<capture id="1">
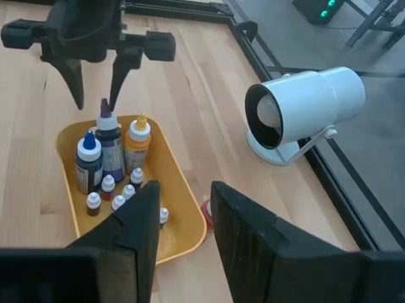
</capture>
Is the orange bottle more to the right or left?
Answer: left
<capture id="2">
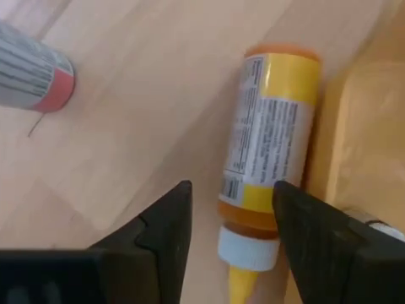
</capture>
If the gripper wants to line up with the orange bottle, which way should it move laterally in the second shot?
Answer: right
